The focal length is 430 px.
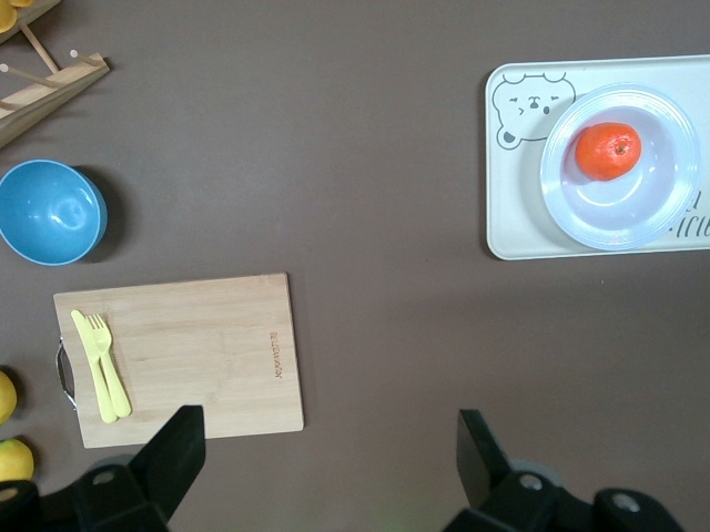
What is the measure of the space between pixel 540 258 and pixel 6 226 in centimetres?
72.3

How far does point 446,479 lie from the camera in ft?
2.201

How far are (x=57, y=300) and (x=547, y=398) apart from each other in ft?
2.407

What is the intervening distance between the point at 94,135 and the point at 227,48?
0.218 m

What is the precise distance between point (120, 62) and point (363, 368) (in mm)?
540

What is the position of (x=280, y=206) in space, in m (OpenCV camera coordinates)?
(-0.110, -0.090, 0.604)

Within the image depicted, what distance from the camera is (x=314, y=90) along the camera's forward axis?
581 millimetres

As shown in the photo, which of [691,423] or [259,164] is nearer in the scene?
[259,164]

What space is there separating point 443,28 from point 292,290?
1.360 feet

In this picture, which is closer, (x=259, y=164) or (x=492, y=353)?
(x=259, y=164)

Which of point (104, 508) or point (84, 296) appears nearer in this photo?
point (104, 508)

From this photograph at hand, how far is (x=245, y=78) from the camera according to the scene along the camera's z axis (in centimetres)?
57.6

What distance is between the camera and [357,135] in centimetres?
59.2

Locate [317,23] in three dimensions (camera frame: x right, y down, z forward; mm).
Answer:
(-54, -329, 568)

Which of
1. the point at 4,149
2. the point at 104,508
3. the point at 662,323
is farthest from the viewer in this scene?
the point at 662,323

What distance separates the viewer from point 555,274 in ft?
2.051

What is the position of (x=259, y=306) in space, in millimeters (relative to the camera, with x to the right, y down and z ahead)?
(-141, 51, 610)

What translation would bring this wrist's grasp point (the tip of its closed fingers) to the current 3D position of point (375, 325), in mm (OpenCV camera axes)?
(35, 18, 468)

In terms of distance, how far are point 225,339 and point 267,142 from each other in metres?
0.285

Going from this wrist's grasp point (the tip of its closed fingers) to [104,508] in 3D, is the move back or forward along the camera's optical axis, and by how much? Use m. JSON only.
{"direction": "back", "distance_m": 0.069}

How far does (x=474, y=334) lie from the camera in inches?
25.06

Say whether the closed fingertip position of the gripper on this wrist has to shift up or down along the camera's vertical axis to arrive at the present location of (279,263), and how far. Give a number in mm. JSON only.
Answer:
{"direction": "up", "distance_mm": 73}

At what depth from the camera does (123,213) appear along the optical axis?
600 mm

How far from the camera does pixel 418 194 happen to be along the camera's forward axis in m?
0.605

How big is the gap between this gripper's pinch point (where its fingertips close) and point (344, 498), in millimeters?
588

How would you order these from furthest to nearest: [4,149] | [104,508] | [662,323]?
[662,323]
[4,149]
[104,508]

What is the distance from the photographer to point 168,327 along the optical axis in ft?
2.007
